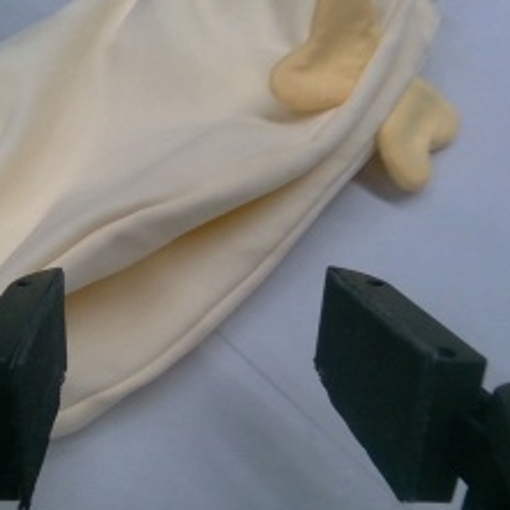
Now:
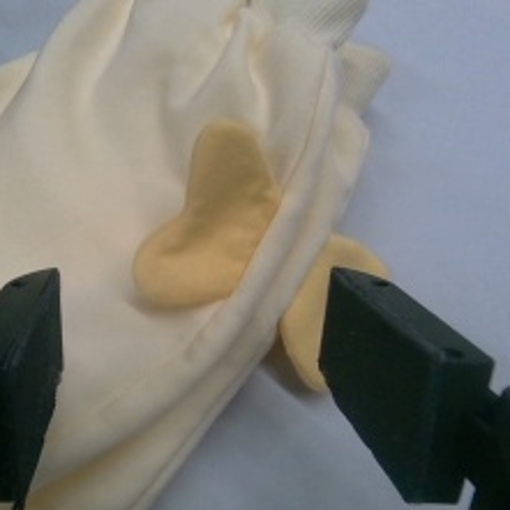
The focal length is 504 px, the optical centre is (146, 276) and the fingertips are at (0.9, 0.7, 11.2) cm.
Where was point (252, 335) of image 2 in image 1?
[349, 149]
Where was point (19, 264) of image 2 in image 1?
[160, 106]
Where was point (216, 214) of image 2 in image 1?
[333, 43]
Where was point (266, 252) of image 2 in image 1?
[369, 76]
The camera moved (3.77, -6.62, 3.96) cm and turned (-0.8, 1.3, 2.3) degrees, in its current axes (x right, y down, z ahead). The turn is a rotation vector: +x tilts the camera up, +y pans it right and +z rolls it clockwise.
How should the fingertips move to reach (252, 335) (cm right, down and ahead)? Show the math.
In image 1: (349, 149)
Lens distortion: small
Without the rotation = (349, 149) rotated by (0.8, -1.3, -2.3) degrees = (331, 135)
Disparity in y = 135 − 335 = -200 px
Pixels from centre = 135 − 276 = -141 px
Depth = (focal length × move down − pixels from centre × move ahead) / disparity = (504 × (-6.62) − (-141) × 3.96) / (-200) = (-3336.48 − (-558.36)) / (-200) = -2778.12 / (-200) = 13.9 cm
Right of the camera = (x − centre x) × depth / focal length = (252 − 146) × 13.9 / 504 = 2.9 cm
Down from the camera = (y − centre y) × depth / focal length = (335 − 276) × 13.9 / 504 = 1.6 cm
Offset = (right, down, depth) − fingertips = (2.9, 1.6, 13.9) − (0.9, 0.7, 11.2) = (2.0, 0.9, 2.7) cm
If I closed now, would that point be between the fingertips? no
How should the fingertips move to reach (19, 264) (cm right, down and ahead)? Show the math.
In image 1: (160, 106)
Lens distortion: small
Without the rotation = (160, 106) rotated by (0.8, -1.3, -2.3) degrees = (142, 98)
Disparity in y = 98 − 264 = -166 px
Pixels from centre = 98 − 276 = -178 px
Depth = (focal length × move down − pixels from centre × move ahead) / disparity = (504 × (-6.62) − (-178) × 3.96) / (-166) = (-3336.48 − (-704.88)) / (-166) = -2631.6 / (-166) = 15.9 cm
Right of the camera = (x − centre x) × depth / focal length = (19 − 146) × 15.9 / 504 = -4.0 cm
Down from the camera = (y − centre y) × depth / focal length = (264 − 276) × 15.9 / 504 = -0.4 cm
Offset = (right, down, depth) − fingertips = (-4.0, -0.4, 15.9) − (0.9, 0.7, 11.2) = (-4.9, -1.1, 4.7) cm
If I closed now, would that point be between the fingertips? no
